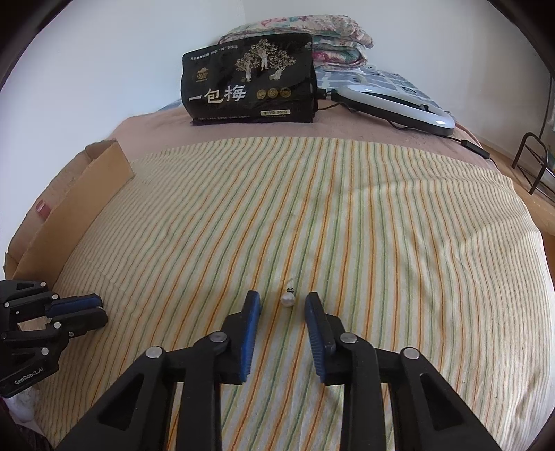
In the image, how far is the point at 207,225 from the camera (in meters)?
0.171

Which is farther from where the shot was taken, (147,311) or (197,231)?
(197,231)

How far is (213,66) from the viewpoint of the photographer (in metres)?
0.258

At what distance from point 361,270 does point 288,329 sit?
61mm

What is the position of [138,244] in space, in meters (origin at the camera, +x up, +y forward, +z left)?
(-0.003, 0.168, 0.129)

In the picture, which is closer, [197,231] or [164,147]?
[197,231]

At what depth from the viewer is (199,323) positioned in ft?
0.401

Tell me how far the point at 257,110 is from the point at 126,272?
29.0cm

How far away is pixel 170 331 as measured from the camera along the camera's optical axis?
12.0 cm

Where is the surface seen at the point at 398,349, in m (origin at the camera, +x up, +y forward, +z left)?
(-0.064, 0.099, -0.071)

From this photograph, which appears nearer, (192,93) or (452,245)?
(452,245)

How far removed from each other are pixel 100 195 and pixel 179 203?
0.139 meters

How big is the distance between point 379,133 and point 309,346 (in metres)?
0.295

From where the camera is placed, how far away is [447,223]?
14.6cm

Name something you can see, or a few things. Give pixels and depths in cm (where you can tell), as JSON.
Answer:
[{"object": "ring light", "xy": [395, 104]}, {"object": "striped bedspread", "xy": [347, 215], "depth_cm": 16.2}]

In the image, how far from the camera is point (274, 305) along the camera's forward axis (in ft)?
0.414

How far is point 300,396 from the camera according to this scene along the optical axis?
92mm

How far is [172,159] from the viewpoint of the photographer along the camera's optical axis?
25.9 centimetres
